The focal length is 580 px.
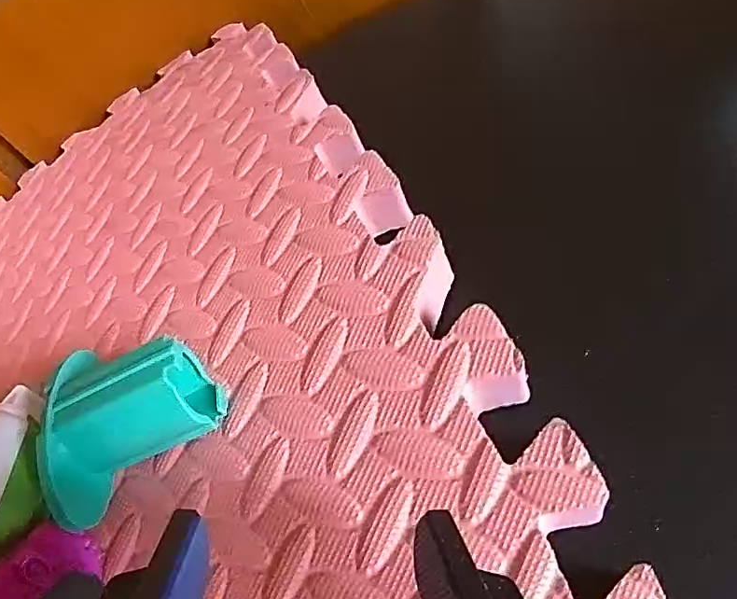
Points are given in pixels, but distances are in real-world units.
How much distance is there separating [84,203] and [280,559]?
0.828 feet

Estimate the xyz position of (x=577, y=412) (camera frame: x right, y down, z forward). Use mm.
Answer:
(60, 31, 153)

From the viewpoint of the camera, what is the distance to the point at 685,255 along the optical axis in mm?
185

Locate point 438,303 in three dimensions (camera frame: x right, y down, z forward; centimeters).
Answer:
(2.3, 0.1, 19.0)

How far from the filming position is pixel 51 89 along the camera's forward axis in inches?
13.78

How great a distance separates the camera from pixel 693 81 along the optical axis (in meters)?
0.234

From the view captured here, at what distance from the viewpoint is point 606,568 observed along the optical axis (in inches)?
4.96

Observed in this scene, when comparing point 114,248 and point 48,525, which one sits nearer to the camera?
point 48,525

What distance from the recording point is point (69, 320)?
0.256 metres

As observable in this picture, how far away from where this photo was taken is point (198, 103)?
321 millimetres

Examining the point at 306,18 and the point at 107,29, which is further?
the point at 306,18

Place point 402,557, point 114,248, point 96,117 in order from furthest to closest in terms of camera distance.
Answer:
point 96,117
point 114,248
point 402,557

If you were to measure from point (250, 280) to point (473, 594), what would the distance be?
0.165 metres

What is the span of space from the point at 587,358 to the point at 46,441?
0.172 metres

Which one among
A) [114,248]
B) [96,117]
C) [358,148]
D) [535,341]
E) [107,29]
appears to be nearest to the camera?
[535,341]

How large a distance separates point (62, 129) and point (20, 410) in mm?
281

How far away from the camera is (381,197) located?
0.223m

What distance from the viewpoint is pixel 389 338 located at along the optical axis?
185mm

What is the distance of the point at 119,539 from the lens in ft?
0.584

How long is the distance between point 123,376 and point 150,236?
0.373ft

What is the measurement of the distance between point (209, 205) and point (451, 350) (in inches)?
5.66

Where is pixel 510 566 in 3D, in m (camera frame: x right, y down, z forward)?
(0.038, 0.067, 0.133)
